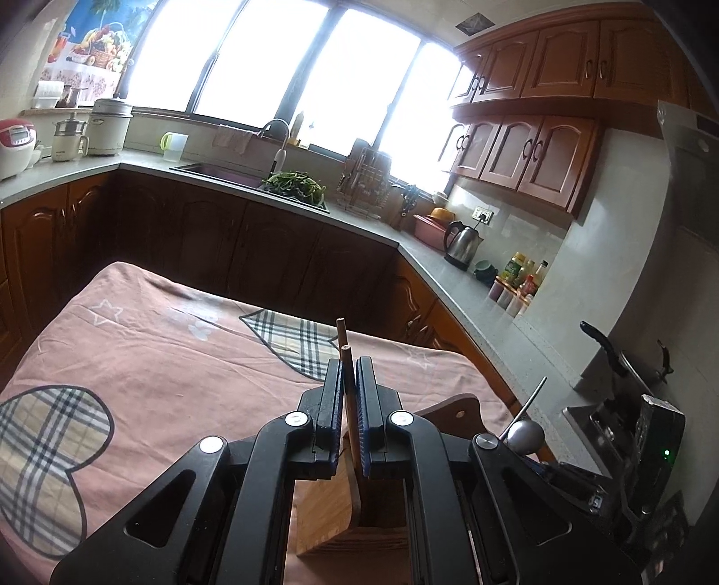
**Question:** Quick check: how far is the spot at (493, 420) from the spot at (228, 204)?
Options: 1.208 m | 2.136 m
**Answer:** 1.208 m

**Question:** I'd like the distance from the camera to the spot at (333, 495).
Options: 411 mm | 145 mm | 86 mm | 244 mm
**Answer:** 145 mm

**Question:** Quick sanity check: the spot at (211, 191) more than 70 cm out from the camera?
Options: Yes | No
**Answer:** Yes

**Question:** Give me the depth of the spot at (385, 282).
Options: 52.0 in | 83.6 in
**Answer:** 52.0 in

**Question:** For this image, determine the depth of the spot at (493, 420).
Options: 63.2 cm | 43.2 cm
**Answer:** 43.2 cm

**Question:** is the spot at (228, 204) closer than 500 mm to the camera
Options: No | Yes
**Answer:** No

